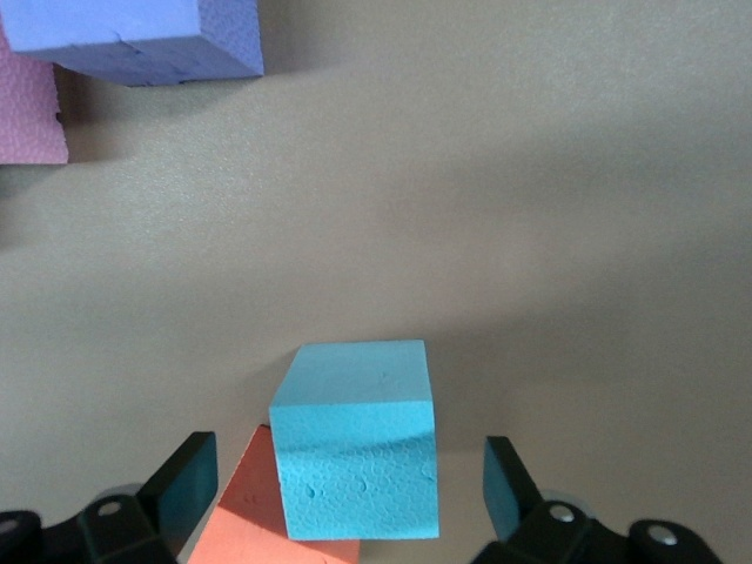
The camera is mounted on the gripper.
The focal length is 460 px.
To face the orange block seen at [247, 531] head-on, the hand should translate 1.6 in to the left and 1.4 in down.
The alignment correction needed for the bright pink block seen at [32, 140] in the tool frame is 5.3 in to the left and 4.7 in up.
In the pointing direction, the distance still to close between the jaws and the orange block seen at [247, 531] is 0.4 in.
Ignoring sideways offset, the bright pink block seen at [32, 140] is ahead of the fingertips along the tool axis by 1.3 in.
Distance from the fingertips to the light blue block seen at [350, 411]: 0.7 in.
